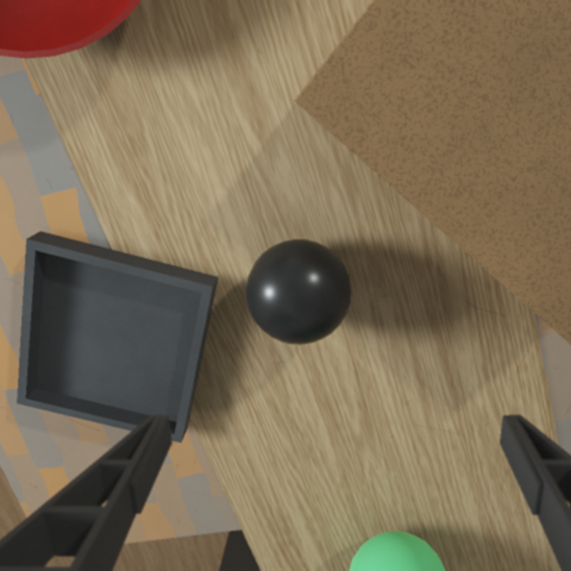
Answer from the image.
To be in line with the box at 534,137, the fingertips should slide 8.9 centimetres right.
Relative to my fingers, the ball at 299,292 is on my left.
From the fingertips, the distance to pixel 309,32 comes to 20.4 centimetres.
